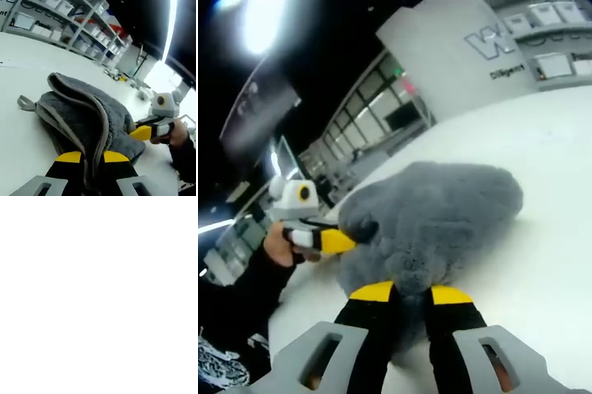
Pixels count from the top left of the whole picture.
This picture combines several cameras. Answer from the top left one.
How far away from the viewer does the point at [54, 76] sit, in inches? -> 5.5 in.
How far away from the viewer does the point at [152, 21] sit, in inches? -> 99.9 in.
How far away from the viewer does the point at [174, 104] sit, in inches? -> 9.5 in.
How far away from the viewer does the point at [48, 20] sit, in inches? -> 76.7 in.
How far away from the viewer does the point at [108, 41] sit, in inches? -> 130.7 in.
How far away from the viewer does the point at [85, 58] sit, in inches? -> 49.5 in.
